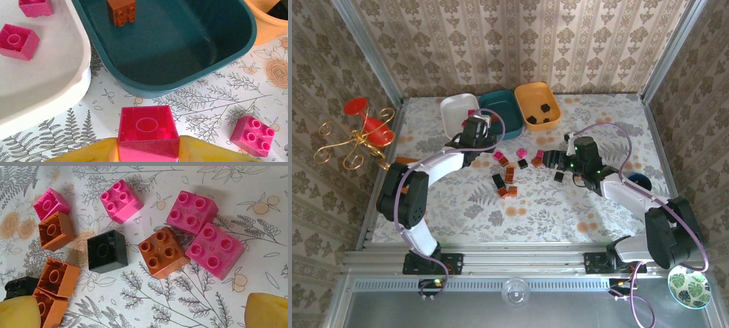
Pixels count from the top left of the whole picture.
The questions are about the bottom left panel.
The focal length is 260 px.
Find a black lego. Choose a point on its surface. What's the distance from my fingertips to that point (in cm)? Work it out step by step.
Where the fingertips would meet: pixel (142, 307), depth ≈ 9.3 cm
Black lego: pixel (106, 250), depth ≈ 23.9 cm
Ahead = object depth - fingertip depth = 23.9 - 9.3 = 14.6 cm
Right of the fingertips ≈ -3.1 cm
Down from the fingertips ≈ 0.3 cm
Straight-line distance = √(ahead² + right² + down²) = √(14.6² + (-3.1)² + 0.3²) = 14.9 cm
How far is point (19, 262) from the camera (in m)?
0.322
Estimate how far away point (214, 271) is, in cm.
18.9
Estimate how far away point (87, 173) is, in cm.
32.4
